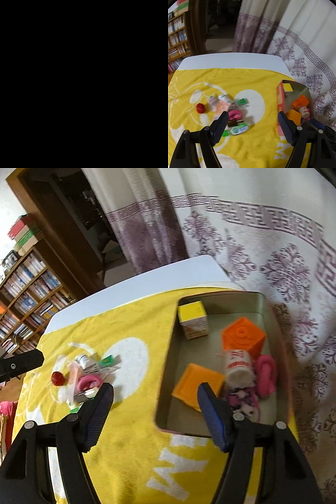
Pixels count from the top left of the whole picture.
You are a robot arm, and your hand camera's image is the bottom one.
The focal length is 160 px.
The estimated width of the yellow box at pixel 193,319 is 49 mm.
